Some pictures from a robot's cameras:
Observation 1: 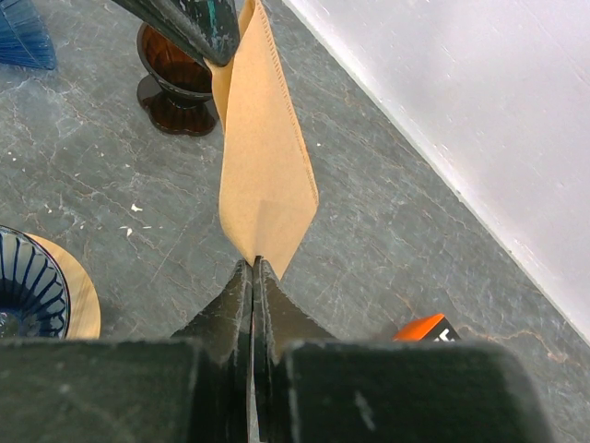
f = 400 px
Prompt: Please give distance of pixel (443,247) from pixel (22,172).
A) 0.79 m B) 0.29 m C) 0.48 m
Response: C) 0.48 m

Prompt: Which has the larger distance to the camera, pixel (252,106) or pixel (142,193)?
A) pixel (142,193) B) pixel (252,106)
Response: A) pixel (142,193)

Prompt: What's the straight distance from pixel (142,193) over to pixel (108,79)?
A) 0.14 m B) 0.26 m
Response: A) 0.14 m

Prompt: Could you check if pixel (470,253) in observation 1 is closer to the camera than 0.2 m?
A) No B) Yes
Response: A) No

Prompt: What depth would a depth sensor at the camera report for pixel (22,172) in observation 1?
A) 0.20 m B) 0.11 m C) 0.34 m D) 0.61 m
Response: C) 0.34 m

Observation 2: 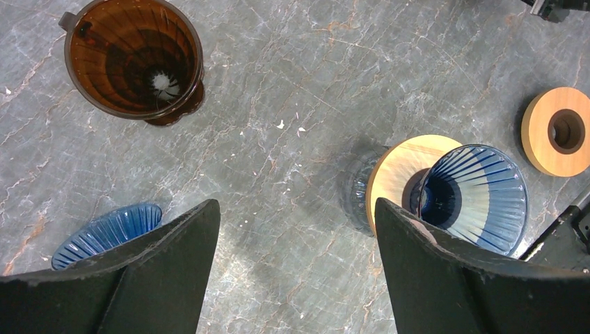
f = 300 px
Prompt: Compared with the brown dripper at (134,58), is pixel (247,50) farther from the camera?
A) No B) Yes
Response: B) Yes

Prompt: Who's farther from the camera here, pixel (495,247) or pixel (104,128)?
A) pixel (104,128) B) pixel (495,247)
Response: A) pixel (104,128)

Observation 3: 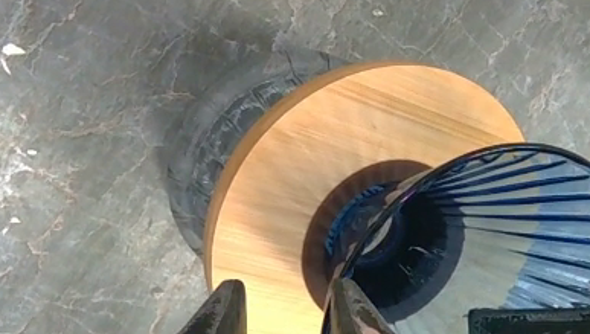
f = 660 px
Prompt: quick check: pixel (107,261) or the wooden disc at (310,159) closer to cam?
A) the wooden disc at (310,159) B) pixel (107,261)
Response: A) the wooden disc at (310,159)

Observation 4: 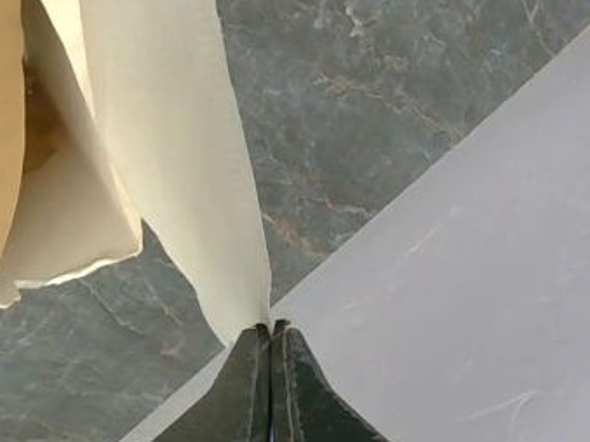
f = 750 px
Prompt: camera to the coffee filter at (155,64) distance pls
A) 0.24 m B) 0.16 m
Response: B) 0.16 m

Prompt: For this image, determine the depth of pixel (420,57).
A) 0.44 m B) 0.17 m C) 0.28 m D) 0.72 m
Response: A) 0.44 m

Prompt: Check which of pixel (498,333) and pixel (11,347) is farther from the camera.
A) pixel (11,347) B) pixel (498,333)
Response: B) pixel (498,333)

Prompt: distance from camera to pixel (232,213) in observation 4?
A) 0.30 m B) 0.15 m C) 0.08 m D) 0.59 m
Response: B) 0.15 m

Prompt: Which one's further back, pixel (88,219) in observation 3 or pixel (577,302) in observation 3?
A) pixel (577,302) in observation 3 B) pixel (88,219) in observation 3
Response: B) pixel (88,219) in observation 3

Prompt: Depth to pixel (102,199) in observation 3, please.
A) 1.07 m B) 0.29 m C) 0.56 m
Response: B) 0.29 m

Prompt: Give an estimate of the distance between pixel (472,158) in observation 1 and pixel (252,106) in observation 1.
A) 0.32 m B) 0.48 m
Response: B) 0.48 m

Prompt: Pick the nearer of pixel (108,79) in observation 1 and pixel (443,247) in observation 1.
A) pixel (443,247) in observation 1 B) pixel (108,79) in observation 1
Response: B) pixel (108,79) in observation 1

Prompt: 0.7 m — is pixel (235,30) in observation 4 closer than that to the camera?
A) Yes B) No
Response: A) Yes

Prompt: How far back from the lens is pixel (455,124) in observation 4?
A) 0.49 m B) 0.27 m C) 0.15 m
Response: A) 0.49 m

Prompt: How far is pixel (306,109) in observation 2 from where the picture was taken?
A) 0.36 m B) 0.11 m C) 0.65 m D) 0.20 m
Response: A) 0.36 m

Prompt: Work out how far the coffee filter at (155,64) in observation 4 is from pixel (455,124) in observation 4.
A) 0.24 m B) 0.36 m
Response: B) 0.36 m

